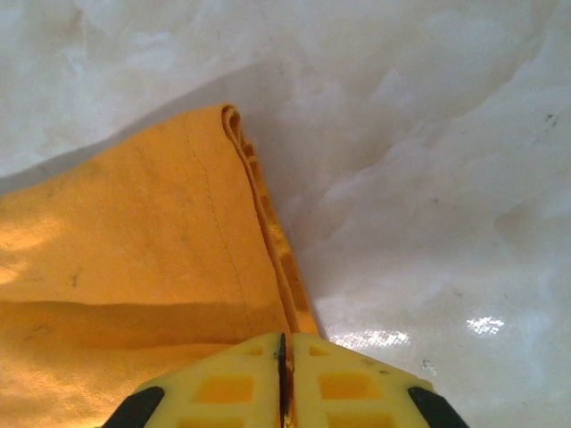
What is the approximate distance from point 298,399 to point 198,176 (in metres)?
0.081

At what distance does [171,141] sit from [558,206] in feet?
0.407

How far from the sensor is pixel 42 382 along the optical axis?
0.140 meters

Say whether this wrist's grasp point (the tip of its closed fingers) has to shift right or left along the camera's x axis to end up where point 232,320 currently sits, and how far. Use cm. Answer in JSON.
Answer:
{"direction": "left", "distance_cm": 2.0}

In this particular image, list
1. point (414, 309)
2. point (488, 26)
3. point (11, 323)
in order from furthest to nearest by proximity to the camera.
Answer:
point (11, 323)
point (414, 309)
point (488, 26)

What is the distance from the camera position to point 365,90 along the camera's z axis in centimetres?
11.1

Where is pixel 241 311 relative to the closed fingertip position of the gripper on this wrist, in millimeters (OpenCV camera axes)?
(-16, -2, 31)

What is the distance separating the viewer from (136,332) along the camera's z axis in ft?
0.445

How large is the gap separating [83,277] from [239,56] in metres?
0.102

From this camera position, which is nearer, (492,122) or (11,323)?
(492,122)

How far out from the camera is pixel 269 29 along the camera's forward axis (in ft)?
0.372

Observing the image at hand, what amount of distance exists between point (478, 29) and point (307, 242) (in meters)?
0.083

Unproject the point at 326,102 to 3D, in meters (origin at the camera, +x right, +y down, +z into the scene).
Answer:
(0.013, -0.037, 0.114)

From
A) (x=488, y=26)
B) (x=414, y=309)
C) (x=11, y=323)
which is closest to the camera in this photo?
(x=488, y=26)

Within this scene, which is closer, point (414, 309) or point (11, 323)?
point (414, 309)

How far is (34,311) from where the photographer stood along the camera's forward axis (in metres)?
0.143

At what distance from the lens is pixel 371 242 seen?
11.9 cm

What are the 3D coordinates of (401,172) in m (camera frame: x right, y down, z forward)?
(0.038, -0.015, 0.113)

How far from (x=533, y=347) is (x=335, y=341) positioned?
0.215ft

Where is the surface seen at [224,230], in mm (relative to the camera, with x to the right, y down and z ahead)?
(-21, 4, 121)

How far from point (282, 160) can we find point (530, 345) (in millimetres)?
103

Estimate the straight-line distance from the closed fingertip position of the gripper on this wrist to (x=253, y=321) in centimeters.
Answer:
3.2

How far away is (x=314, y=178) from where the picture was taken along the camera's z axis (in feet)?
0.392

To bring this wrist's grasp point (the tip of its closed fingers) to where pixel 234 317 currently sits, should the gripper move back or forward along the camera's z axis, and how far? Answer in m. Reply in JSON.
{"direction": "forward", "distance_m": 0.032}

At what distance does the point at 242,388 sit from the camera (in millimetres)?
70

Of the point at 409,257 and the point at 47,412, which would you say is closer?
the point at 409,257

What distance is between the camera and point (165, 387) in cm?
6.4
